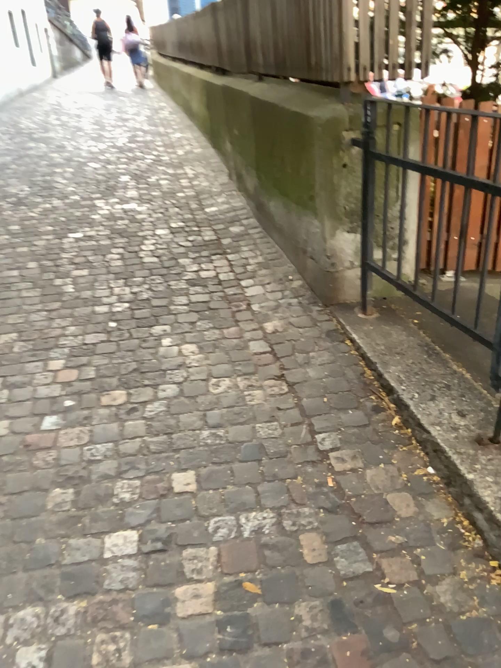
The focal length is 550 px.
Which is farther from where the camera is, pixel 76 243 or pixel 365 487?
pixel 76 243

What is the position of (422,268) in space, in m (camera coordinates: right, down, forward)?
(0.80, -0.30, 2.57)

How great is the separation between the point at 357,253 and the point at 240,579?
5.32 ft

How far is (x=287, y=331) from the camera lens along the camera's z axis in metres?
2.64

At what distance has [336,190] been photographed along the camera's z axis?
255 centimetres

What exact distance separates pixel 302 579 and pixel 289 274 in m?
1.99

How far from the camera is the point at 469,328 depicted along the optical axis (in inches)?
79.4

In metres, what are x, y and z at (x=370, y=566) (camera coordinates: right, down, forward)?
(0.33, 0.64, 1.51)

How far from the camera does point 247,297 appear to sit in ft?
9.77

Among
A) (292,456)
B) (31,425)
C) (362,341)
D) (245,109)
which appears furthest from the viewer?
(245,109)

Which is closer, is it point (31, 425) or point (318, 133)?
point (31, 425)

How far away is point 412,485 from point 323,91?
1971mm

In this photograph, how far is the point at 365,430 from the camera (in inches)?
78.6

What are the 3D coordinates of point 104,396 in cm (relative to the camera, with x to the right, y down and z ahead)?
(-59, 26, 223)

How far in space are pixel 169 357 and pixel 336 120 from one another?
4.23 ft

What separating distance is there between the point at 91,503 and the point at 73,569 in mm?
238

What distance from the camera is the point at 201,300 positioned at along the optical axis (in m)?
2.98

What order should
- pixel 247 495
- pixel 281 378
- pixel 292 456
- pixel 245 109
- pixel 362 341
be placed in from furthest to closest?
pixel 245 109
pixel 362 341
pixel 281 378
pixel 292 456
pixel 247 495

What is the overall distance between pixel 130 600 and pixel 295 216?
85.4 inches

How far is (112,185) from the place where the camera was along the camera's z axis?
16.3 ft

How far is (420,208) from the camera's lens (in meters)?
2.56

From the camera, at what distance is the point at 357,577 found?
1.48 m

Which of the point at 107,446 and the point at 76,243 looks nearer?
the point at 107,446
